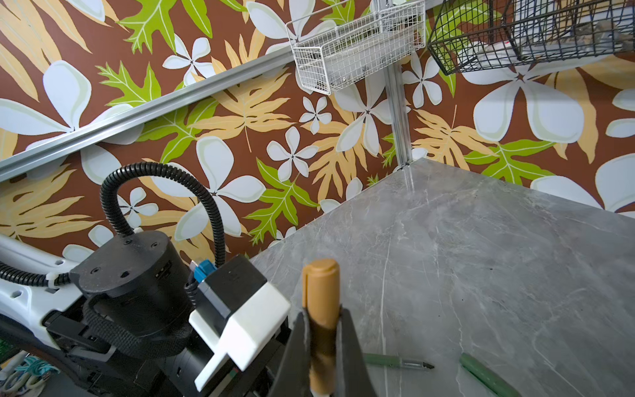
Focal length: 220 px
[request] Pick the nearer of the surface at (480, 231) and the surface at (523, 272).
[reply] The surface at (523, 272)
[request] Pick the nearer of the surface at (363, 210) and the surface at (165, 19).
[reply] The surface at (165, 19)
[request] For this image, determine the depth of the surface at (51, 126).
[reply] 0.423m
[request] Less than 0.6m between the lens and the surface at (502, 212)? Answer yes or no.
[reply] Yes
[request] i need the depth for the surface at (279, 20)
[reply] 0.518m
